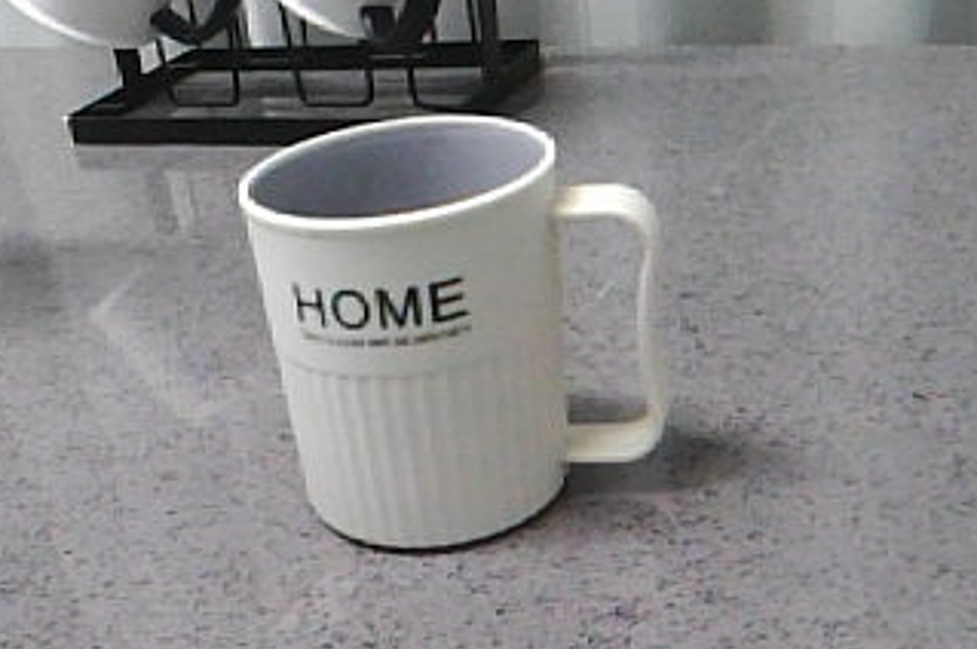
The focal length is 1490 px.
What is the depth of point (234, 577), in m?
0.398
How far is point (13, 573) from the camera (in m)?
0.419
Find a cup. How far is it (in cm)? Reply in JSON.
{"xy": [421, 378], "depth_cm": 35.5}
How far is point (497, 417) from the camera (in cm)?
36.7
